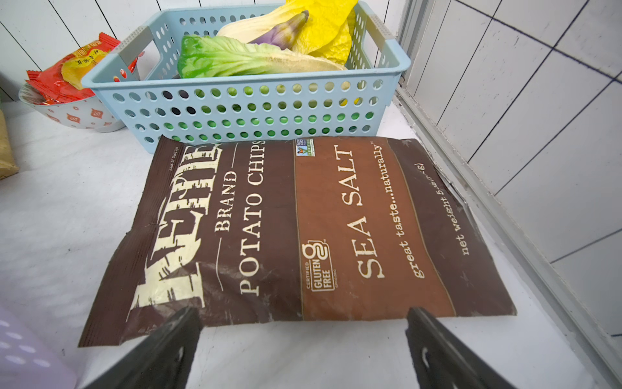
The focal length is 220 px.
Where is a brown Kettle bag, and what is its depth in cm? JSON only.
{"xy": [286, 229], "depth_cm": 16.3}
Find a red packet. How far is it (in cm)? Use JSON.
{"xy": [67, 71], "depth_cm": 25.6}
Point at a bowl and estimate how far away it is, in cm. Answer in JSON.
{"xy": [77, 116], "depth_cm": 23.5}
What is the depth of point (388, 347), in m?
0.144
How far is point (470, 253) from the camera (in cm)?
16.5
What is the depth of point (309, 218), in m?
0.169
